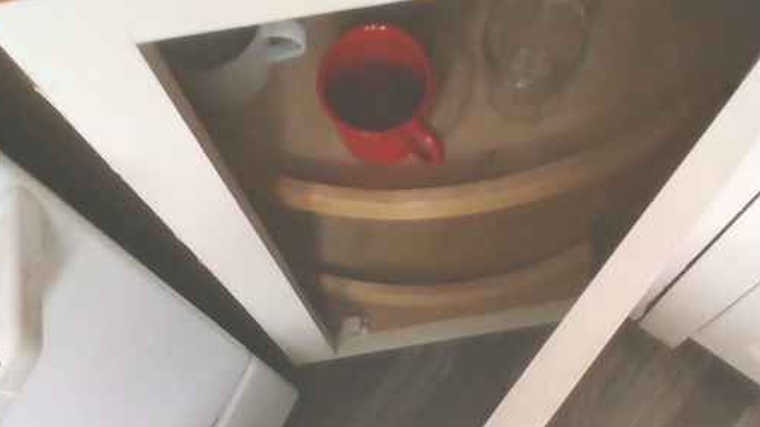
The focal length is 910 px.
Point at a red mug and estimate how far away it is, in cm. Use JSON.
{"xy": [376, 78], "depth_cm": 73.3}
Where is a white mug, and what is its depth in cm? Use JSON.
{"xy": [218, 75], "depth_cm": 70.7}
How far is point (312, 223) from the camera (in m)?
1.02
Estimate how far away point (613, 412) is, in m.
1.15
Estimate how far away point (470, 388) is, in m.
1.16
